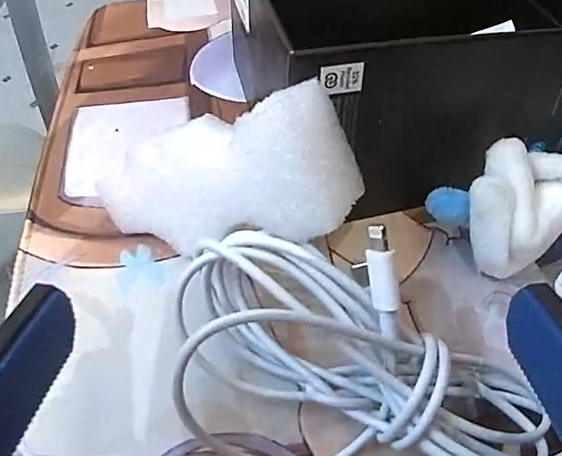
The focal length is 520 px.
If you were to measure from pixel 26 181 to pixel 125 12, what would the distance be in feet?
0.510

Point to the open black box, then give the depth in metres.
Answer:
[473,50], 0.145 metres

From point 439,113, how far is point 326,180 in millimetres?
55

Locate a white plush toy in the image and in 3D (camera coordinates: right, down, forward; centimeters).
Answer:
(532, 193), at (8.2, -0.9, 15.5)

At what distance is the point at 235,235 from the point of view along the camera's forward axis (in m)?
0.139

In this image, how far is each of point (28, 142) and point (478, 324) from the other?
20.8 centimetres

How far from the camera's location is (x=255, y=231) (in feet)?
0.453

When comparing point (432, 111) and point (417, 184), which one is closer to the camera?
point (432, 111)

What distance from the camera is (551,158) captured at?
16.3 cm

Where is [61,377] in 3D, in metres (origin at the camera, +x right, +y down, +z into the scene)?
(-0.069, 0.049, 0.150)

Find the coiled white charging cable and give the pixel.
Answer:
(338, 353)

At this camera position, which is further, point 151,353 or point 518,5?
point 518,5

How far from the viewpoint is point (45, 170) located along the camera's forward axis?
8.24 inches

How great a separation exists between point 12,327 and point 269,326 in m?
0.088

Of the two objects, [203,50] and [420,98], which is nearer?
[420,98]

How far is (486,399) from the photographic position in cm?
14.4

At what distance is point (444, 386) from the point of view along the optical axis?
117 mm

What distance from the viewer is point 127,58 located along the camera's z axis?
0.266 m

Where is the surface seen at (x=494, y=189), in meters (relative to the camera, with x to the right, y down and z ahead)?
(0.067, -0.011, 0.154)

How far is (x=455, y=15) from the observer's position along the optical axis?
26.2 cm
